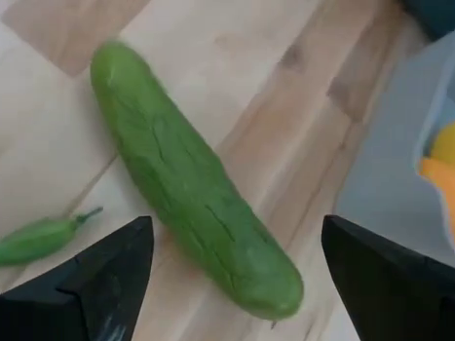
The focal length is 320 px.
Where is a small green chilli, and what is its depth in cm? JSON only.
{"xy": [16, 245], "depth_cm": 14.2}
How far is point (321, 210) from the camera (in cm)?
22.4
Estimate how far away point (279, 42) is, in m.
0.227
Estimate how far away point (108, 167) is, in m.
0.171
